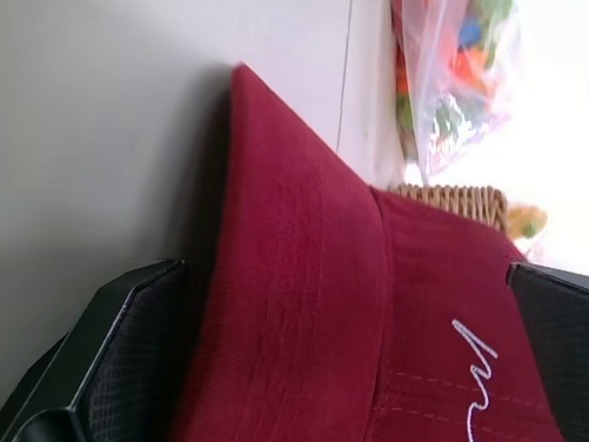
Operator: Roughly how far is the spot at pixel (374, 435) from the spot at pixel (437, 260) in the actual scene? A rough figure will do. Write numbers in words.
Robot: six centimetres
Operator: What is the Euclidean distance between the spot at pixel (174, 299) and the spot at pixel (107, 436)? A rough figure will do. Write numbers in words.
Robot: three centimetres
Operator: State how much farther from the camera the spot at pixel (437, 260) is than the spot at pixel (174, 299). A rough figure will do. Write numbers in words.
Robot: seven centimetres
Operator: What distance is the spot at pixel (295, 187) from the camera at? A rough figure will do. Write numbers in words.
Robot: ten centimetres
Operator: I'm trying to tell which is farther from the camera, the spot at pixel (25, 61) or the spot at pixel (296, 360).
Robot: the spot at pixel (296, 360)
